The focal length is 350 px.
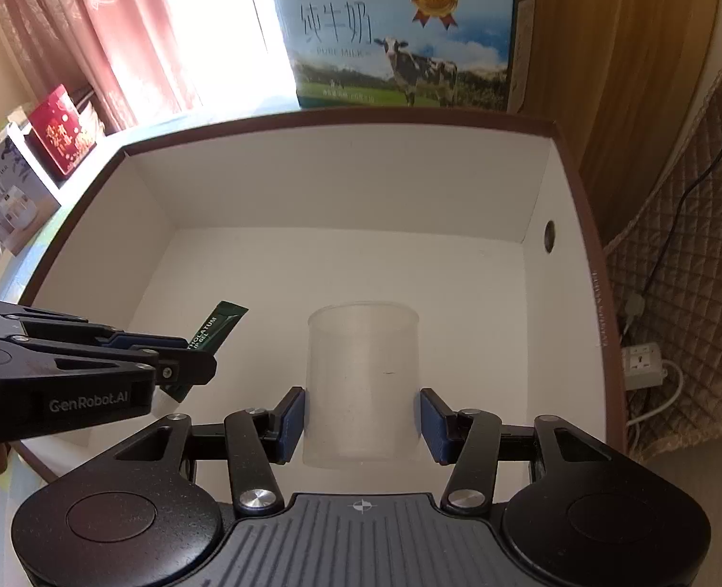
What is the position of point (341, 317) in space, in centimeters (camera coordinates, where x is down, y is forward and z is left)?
(0.9, 13.3, 0.7)

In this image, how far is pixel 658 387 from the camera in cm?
38.3

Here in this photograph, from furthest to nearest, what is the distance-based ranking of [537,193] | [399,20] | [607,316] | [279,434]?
[399,20], [537,193], [607,316], [279,434]

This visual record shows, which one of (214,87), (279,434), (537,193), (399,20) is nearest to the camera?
(279,434)

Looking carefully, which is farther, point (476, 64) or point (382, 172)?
point (476, 64)

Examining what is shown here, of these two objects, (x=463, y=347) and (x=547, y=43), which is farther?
(x=547, y=43)

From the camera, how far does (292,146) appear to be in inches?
9.12

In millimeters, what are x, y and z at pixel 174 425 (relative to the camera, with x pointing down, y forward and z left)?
(34, 79, 49)

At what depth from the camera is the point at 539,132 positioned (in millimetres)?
182

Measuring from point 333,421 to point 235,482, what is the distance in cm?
6.0

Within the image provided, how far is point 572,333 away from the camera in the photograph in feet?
0.48

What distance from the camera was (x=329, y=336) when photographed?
0.13 meters

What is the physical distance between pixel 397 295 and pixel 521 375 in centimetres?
10.7

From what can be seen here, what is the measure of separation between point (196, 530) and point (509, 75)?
14.65 inches

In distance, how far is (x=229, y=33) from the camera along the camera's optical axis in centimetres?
117.7

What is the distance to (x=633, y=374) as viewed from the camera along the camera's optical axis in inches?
15.90

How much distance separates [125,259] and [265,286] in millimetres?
141

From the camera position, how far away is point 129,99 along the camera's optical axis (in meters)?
1.21

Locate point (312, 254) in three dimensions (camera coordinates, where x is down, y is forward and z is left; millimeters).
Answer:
(-32, 295, 40)

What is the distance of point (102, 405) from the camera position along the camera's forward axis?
87 mm

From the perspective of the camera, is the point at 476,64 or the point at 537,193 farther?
the point at 476,64

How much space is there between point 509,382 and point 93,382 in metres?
0.23

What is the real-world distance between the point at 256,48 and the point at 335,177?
1.50m
